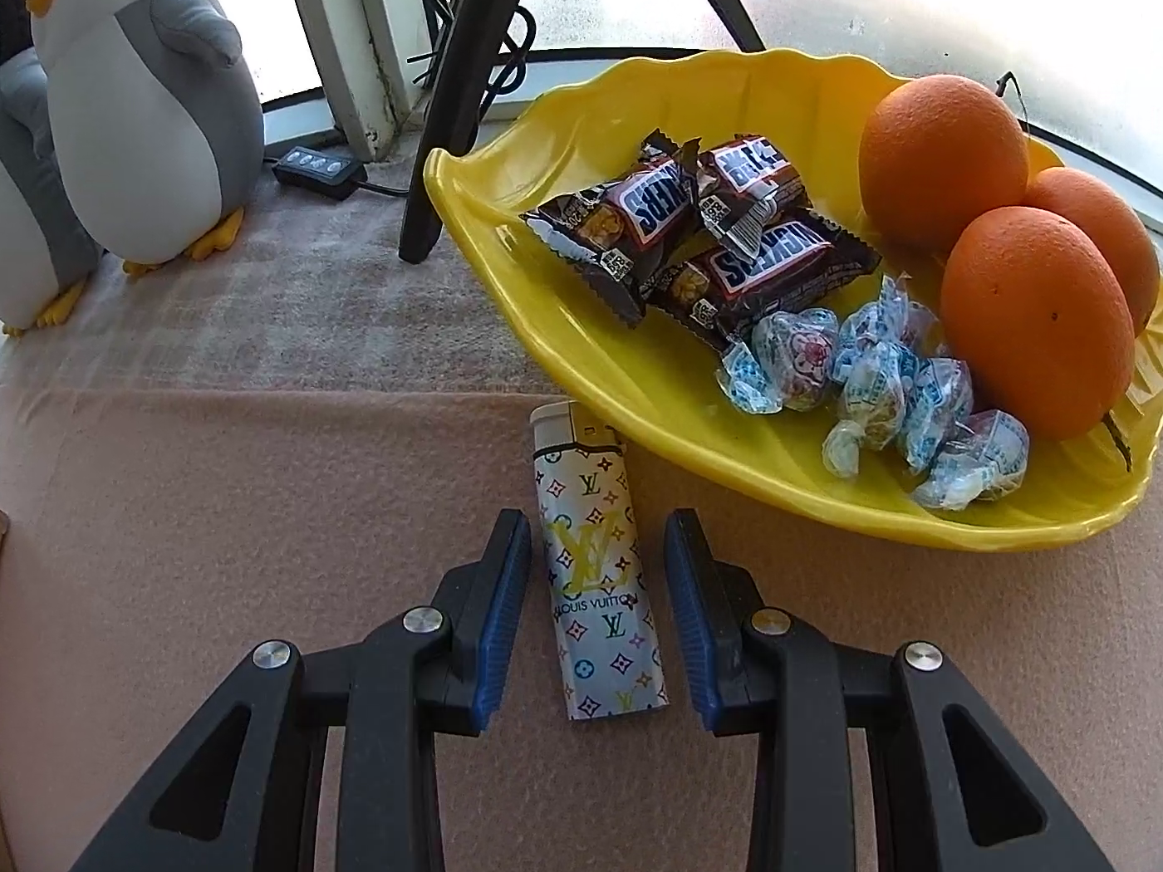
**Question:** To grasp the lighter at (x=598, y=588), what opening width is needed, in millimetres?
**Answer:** Side to side, the width of the lighter at (x=598, y=588) is about 21 mm.

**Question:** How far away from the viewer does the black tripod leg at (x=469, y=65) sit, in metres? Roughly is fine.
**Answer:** The range from the camera to the black tripod leg at (x=469, y=65) is 0.14 m.

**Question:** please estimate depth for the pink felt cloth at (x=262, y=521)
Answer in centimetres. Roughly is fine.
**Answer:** The z-distance from the camera to the pink felt cloth at (x=262, y=521) is 13 cm.

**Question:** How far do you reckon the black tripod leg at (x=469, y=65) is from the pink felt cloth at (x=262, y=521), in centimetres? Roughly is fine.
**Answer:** Between the black tripod leg at (x=469, y=65) and the pink felt cloth at (x=262, y=521), the distance is 16 cm.

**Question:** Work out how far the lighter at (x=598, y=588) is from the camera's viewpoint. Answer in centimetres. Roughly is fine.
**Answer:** Looking through the camera, the lighter at (x=598, y=588) is about 11 cm away.

